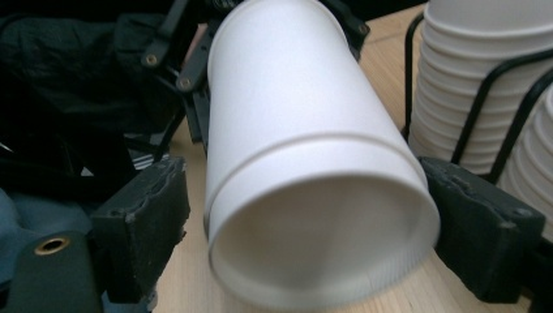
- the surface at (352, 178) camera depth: 2.5 inches
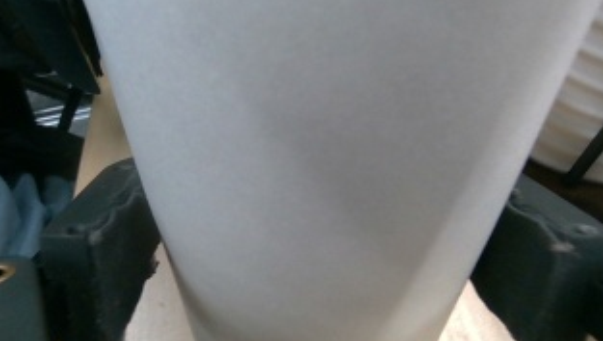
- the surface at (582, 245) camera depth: 2.8 inches
